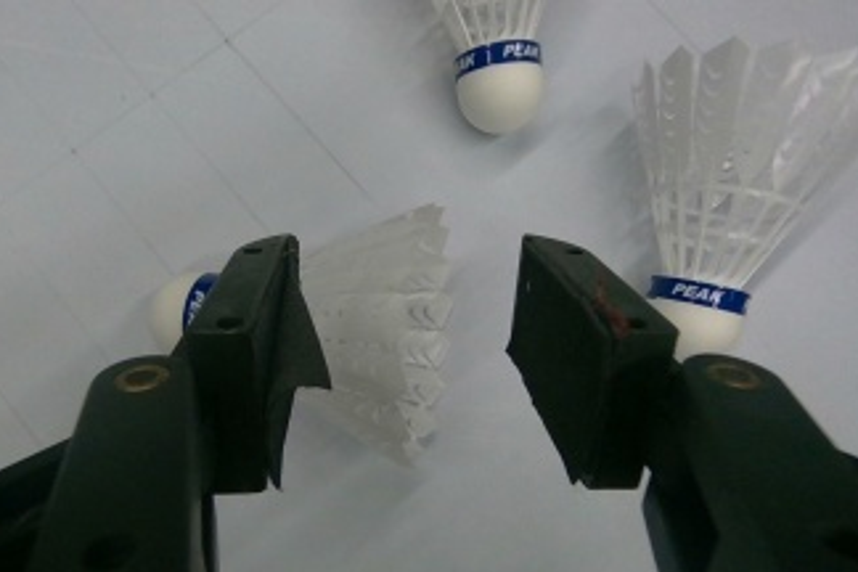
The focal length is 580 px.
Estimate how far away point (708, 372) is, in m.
0.08
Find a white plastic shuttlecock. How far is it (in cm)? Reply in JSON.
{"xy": [758, 120], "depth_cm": 13.5}
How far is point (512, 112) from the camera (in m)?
0.17
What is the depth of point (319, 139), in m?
0.18
